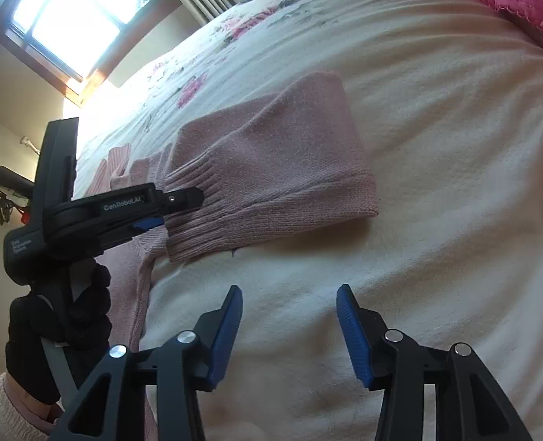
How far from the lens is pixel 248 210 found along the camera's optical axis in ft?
0.634

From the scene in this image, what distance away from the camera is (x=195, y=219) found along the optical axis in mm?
218

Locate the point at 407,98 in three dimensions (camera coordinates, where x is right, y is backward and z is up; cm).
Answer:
(10.1, -14.6, 9.5)

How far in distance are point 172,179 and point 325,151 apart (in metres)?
0.171

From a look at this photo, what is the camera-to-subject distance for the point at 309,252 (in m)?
0.160

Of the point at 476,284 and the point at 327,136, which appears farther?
the point at 327,136

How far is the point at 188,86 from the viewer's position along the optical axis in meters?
0.378

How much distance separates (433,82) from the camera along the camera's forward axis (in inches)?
5.36

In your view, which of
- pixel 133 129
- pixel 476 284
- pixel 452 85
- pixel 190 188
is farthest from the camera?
pixel 133 129

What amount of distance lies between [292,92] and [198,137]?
0.388 ft

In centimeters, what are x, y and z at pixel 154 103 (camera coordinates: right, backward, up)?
(-30.2, -51.0, 29.7)

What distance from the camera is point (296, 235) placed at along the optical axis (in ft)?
0.559

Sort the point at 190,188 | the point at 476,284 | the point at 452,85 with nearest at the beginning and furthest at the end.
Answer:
the point at 476,284 → the point at 452,85 → the point at 190,188

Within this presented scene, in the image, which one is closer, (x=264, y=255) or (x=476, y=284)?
(x=476, y=284)

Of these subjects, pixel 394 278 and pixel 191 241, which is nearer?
pixel 394 278

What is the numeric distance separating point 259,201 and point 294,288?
72 mm

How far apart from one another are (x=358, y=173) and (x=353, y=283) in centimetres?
6.8

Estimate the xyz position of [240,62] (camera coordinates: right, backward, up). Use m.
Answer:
(-0.044, -0.267, 0.207)

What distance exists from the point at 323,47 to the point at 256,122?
0.109 meters

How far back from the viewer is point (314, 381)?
0.418 ft

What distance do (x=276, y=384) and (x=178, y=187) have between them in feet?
0.670

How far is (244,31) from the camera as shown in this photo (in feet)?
1.300

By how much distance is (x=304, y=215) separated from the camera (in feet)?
0.530
